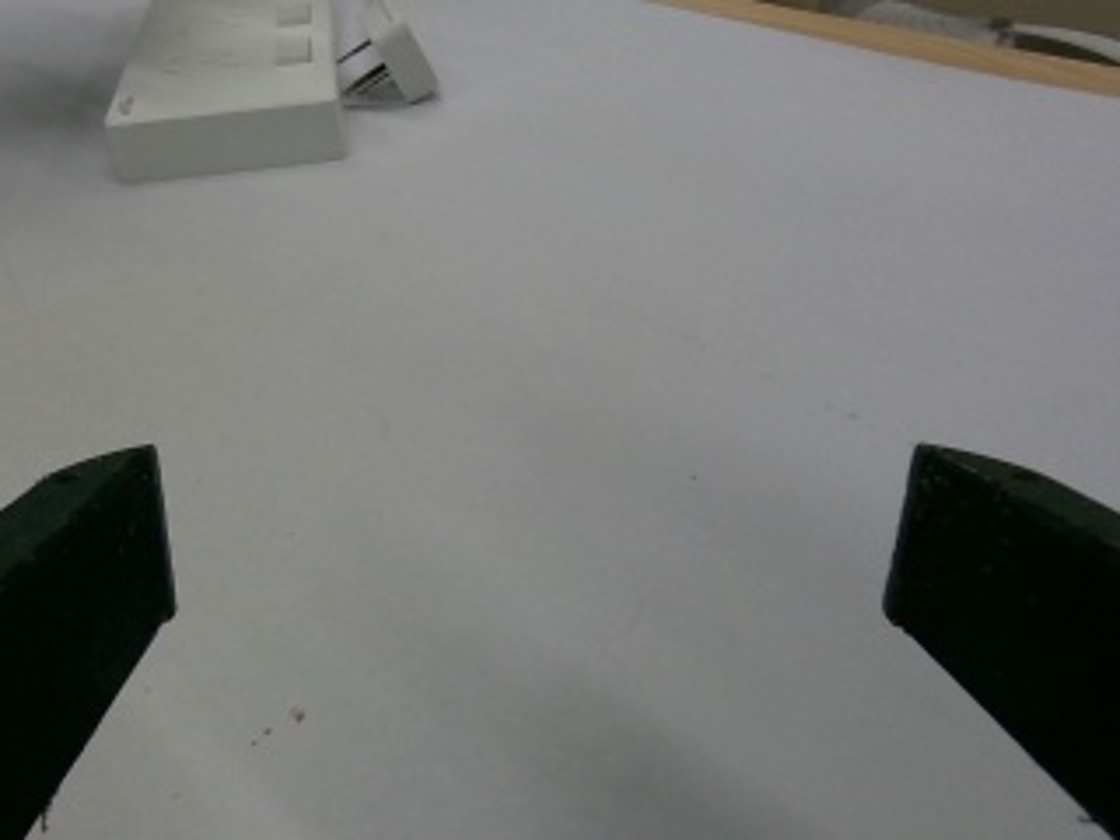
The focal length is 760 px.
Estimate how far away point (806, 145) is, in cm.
28.9
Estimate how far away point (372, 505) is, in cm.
17.9
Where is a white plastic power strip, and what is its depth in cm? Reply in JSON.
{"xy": [225, 106], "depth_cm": 27.8}
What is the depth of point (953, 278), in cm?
22.9
